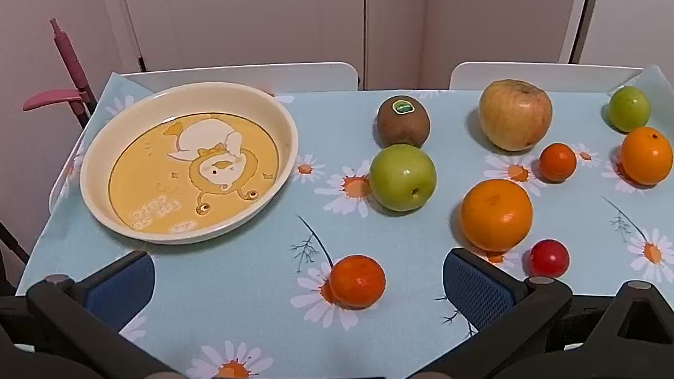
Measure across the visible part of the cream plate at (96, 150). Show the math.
Real size ≈ 20.0 cm
Opposite edges: (82, 196), (297, 130)
Size in pixels = √((297 - 82)² + (196 - 130)²) = 225 px
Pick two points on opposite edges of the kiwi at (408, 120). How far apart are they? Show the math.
Real size ≈ 5.2 cm
Opposite edges: (375, 120), (430, 121)
Size in pixels = √((430 - 375)² + (121 - 120)²) = 55 px
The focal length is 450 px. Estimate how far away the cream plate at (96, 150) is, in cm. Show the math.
Distance = focal length · real size / size in pixels = 450 · 20.0 / 225 = 40.0 cm
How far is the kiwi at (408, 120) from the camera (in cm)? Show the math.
Distance = focal length · real size / size in pixels = 450 · 5.2 / 55 = 42.5 cm
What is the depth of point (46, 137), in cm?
103.2
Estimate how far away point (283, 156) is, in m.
0.409
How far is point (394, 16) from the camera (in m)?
1.362
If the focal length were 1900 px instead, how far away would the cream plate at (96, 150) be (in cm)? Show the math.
Distance = focal length · real size / size in pixels = 1900 · 20.0 / 225 = 168.9 cm
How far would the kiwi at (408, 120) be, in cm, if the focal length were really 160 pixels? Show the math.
Distance = focal length · real size / size in pixels = 160 · 5.2 / 55 = 15.1 cm
